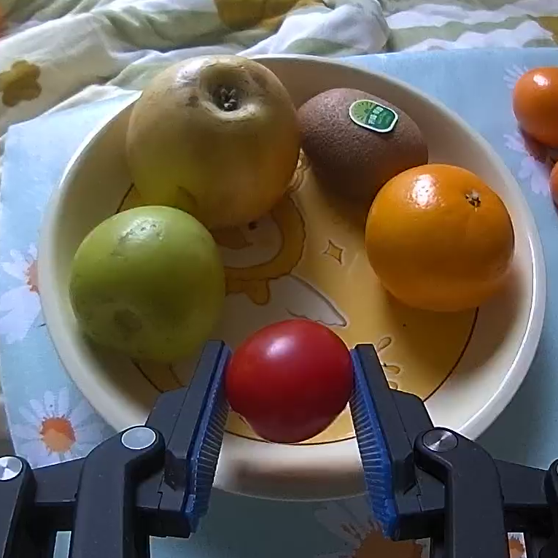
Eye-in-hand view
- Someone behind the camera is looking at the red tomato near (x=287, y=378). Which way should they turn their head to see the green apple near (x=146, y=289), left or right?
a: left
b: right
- a
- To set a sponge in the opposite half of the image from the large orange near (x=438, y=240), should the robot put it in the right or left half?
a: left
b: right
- a
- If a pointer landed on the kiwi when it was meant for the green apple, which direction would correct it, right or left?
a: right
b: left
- b
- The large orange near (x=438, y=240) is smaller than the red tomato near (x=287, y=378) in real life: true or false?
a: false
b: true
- a
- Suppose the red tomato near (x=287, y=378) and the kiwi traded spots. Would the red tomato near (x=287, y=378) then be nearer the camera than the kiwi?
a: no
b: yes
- a
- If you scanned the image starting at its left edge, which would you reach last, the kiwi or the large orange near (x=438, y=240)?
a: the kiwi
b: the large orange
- b
